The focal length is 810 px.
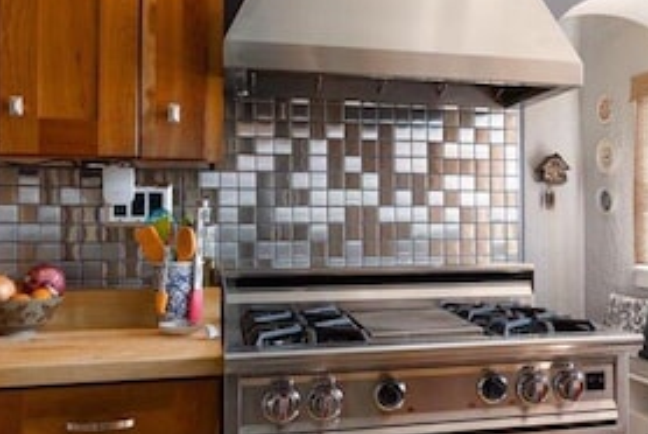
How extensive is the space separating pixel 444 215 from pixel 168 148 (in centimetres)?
91

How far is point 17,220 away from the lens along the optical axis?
2452 mm

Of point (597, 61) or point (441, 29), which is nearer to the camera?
point (441, 29)

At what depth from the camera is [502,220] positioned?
2646 millimetres

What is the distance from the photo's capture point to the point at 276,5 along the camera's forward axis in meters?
2.04

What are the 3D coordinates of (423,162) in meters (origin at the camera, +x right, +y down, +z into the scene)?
(0.33, -0.18, 2.62)

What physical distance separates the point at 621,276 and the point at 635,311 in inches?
21.3

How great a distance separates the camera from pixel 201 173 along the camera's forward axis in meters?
2.53

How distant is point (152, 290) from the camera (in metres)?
2.43

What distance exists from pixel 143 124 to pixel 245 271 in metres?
0.56

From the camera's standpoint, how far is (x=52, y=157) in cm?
220

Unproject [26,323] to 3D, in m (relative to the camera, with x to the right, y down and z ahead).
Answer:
(-0.72, 0.27, 2.22)

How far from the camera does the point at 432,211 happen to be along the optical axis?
262cm

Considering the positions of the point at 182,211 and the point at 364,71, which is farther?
the point at 182,211

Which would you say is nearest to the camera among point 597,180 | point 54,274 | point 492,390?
point 492,390

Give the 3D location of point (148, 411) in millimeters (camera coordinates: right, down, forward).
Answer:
(-362, 415, 1839)

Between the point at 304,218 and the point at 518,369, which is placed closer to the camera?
the point at 518,369

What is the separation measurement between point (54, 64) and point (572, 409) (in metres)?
1.52

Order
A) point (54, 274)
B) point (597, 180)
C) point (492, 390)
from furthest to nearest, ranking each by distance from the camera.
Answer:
point (597, 180) > point (54, 274) > point (492, 390)

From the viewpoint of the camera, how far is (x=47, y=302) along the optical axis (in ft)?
7.30

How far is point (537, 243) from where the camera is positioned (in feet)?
14.9

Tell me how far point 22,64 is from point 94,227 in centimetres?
53

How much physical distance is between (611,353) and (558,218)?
3.02m
